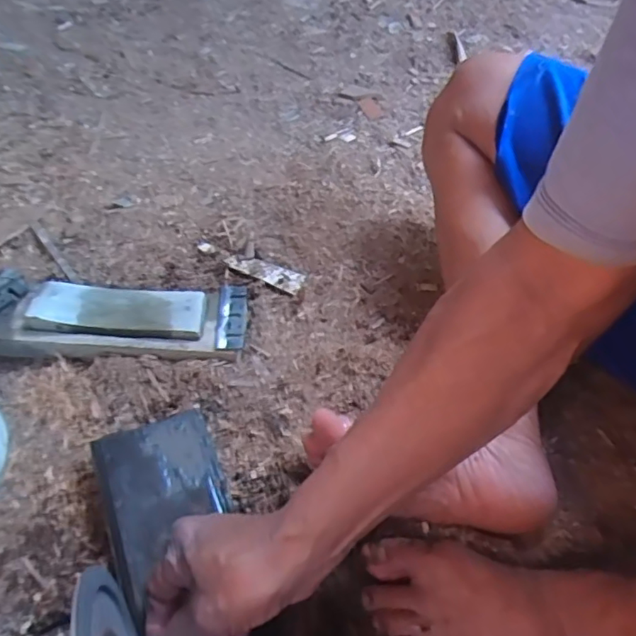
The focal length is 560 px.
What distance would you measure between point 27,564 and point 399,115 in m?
0.75

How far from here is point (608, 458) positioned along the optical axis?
54.2 centimetres

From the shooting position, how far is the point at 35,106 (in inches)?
36.77

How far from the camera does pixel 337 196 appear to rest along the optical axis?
0.76m

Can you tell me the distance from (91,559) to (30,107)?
0.79 meters

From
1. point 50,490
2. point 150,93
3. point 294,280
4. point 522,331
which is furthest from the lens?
point 150,93

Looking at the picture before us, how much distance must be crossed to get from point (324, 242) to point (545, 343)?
0.41 m

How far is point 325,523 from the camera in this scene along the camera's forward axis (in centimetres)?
33.6

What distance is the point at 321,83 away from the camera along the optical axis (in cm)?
93.6

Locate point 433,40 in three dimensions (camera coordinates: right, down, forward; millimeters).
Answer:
(207, -499, 1006)

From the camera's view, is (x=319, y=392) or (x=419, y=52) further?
(x=419, y=52)

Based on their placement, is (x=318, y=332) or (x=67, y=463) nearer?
(x=67, y=463)

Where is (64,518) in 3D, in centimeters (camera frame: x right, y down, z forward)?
(-22.2, 17.5, 48.9)

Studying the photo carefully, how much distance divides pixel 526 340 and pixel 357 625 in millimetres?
273

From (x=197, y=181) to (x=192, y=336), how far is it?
0.997ft

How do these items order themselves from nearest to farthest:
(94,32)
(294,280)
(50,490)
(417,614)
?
(417,614) < (50,490) < (294,280) < (94,32)

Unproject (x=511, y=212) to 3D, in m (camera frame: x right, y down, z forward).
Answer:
(0.179, -0.097, 0.517)

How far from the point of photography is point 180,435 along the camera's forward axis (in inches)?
19.17

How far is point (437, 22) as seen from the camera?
3.402ft

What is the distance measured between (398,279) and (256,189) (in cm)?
24.9

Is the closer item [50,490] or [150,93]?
[50,490]

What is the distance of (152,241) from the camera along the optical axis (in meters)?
0.71

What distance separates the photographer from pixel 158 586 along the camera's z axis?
0.37m
